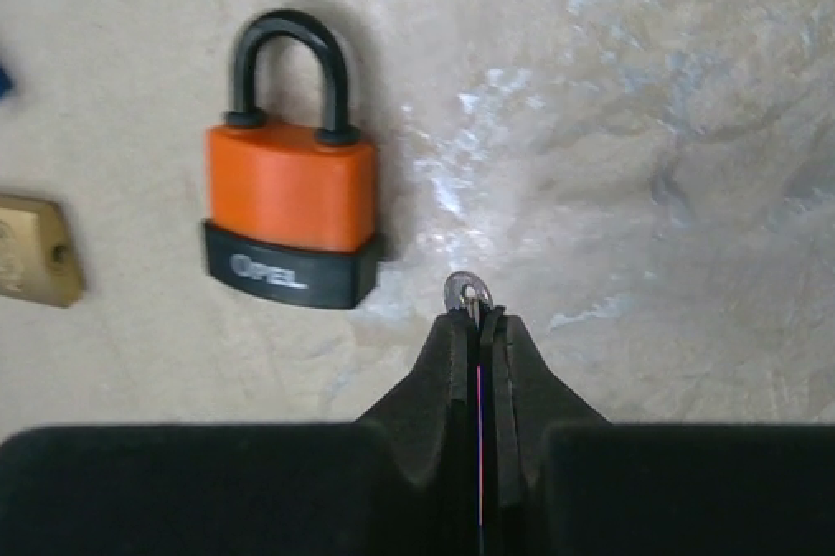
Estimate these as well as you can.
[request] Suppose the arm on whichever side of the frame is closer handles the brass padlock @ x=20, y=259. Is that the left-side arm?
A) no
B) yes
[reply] B
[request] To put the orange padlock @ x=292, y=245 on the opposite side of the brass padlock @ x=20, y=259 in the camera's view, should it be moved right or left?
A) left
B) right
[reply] A
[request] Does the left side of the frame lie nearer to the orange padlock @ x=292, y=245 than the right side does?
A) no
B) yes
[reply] B
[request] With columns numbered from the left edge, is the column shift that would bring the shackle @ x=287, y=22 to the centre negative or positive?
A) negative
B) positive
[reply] B
